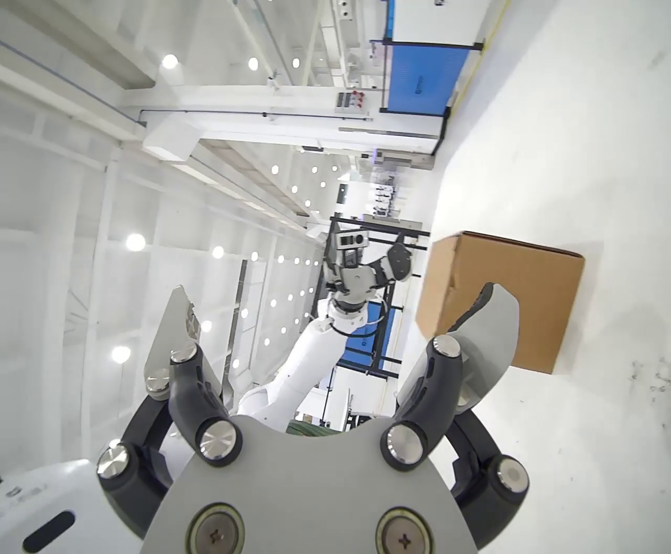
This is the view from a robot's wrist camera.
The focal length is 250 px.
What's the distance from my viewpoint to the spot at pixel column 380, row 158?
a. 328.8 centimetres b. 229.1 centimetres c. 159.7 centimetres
a. 328.8 centimetres
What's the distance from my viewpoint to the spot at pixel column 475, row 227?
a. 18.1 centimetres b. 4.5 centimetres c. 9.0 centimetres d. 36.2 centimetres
d. 36.2 centimetres
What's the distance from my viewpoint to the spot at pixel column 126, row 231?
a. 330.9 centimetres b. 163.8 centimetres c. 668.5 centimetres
a. 330.9 centimetres
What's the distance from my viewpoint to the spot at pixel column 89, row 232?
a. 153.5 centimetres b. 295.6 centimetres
b. 295.6 centimetres
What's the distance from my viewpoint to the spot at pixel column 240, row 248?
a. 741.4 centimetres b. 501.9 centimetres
b. 501.9 centimetres
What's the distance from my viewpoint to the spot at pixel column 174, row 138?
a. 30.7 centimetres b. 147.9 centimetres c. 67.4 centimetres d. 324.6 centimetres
d. 324.6 centimetres
